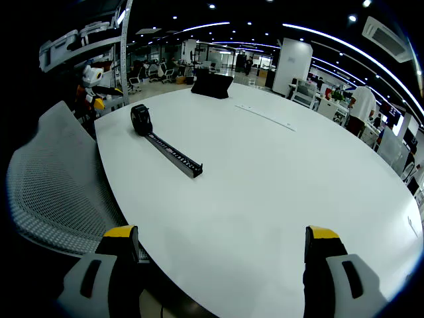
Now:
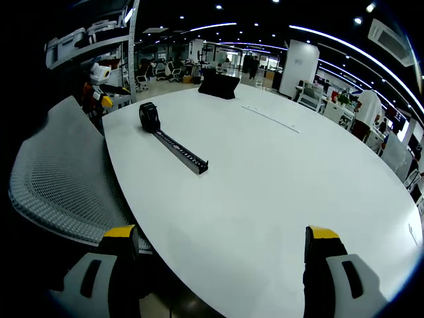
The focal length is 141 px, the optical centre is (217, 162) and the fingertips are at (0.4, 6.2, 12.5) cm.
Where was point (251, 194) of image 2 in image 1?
[248, 195]
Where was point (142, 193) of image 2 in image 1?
[135, 200]
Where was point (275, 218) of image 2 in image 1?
[273, 219]
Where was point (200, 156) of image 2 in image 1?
[193, 159]
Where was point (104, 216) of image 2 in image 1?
[97, 227]
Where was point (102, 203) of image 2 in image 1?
[95, 213]
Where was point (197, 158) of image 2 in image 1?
[191, 161]
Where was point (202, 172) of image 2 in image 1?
[196, 175]
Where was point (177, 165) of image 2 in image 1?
[171, 169]
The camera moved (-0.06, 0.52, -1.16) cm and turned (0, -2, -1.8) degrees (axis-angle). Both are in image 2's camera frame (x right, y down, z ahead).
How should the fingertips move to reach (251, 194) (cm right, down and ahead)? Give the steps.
In image 1: (248, 195)
Lens distortion: small
Without the rotation = (248, 195) rotated by (0, 2, 1.8) degrees = (252, 196)
Parallax in y = 196 − 194 = 2 px, too small to triangulate
Depth ≈ 26.3 cm
Right of the camera ≈ 6.6 cm
Down from the camera ≈ 6.2 cm
Offset = (right, down, depth) − fingertips = (6.6, 6.2, 26.3) − (0.4, 6.2, 12.5) = (6.2, 0.0, 13.8) cm
Would the fingertips close on that exact spot? no
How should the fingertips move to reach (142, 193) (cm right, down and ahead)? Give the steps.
In image 1: (135, 200)
Lens distortion: too large to triangulate
Depth ≈ 23.8 cm
Right of the camera ≈ -14.3 cm
Down from the camera ≈ 6.0 cm
Offset = (right, down, depth) − fingertips = (-14.3, 6.0, 23.8) − (0.4, 6.2, 12.5) = (-14.7, -0.2, 11.3) cm
Would the fingertips close on that exact spot? no
